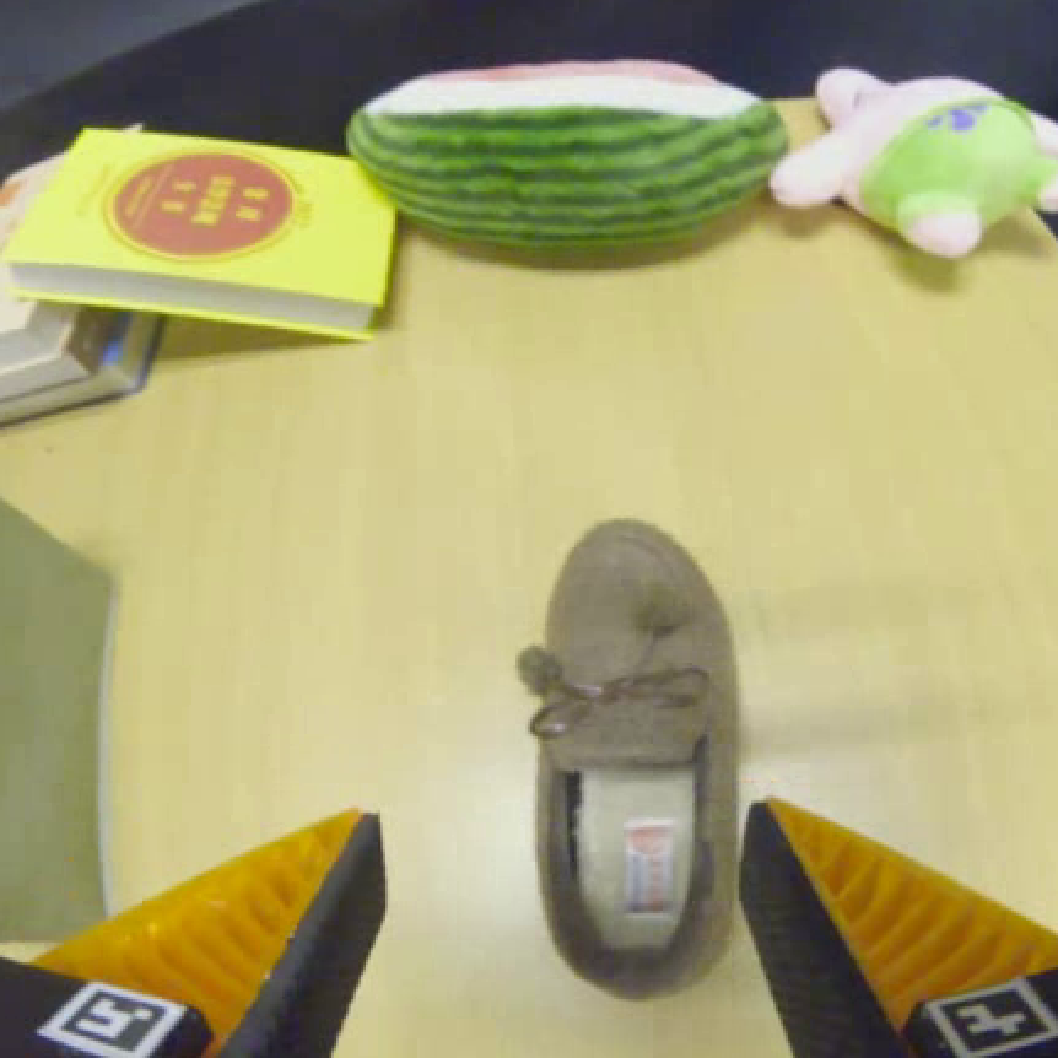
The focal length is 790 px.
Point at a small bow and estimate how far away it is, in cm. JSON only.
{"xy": [651, 686], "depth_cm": 29.2}
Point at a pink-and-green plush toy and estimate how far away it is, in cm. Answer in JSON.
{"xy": [929, 160], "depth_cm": 40.8}
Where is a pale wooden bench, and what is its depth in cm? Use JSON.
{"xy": [929, 440], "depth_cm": 39.7}
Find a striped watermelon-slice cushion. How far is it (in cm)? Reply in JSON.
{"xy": [565, 160], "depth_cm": 43.1}
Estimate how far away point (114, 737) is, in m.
0.380
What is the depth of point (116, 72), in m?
0.543
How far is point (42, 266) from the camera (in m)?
0.415
